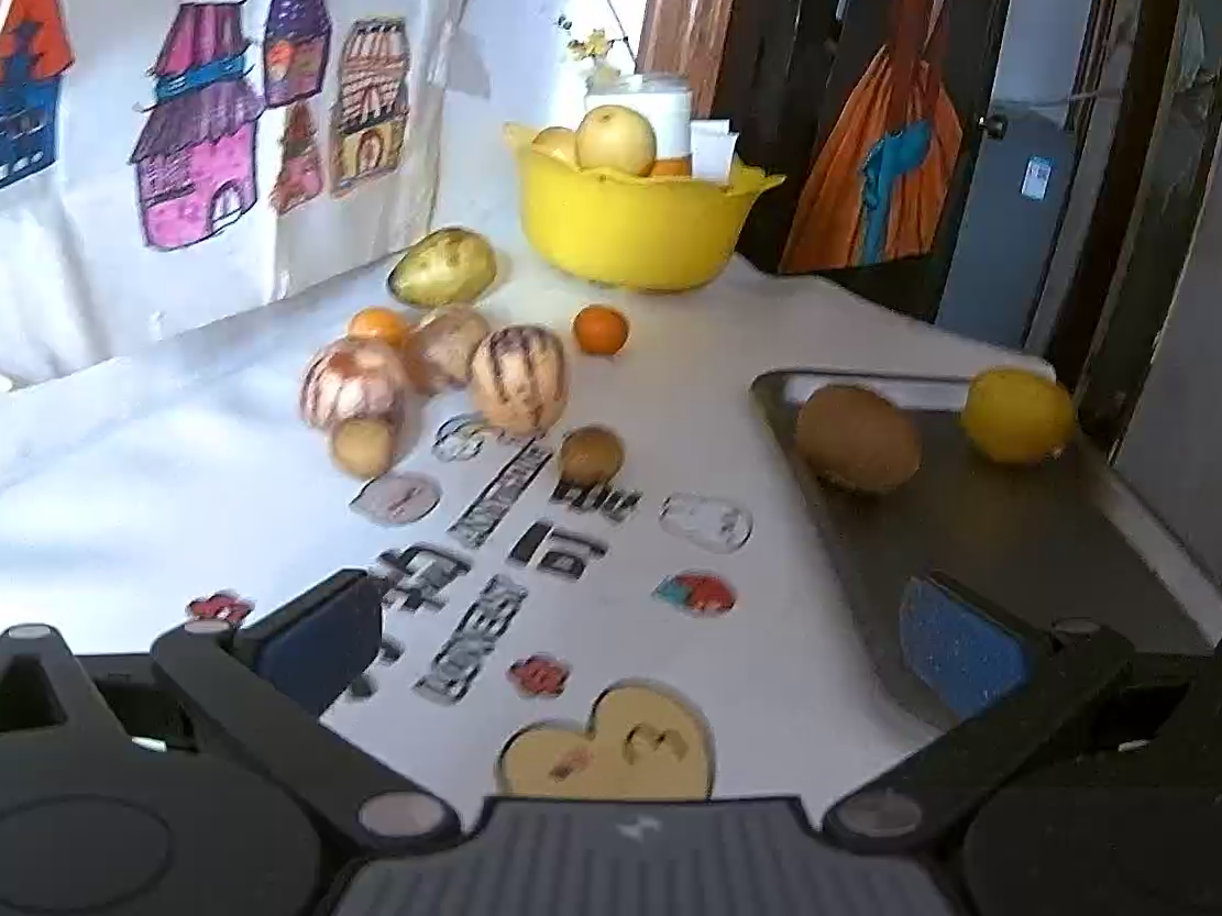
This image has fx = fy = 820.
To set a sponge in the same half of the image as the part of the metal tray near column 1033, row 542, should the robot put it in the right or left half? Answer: right
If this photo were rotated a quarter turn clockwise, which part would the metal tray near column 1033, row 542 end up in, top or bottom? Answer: bottom
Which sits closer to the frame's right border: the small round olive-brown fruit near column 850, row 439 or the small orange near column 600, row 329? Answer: the small round olive-brown fruit
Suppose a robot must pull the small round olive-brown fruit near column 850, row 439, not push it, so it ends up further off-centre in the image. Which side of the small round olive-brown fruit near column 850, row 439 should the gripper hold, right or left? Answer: right
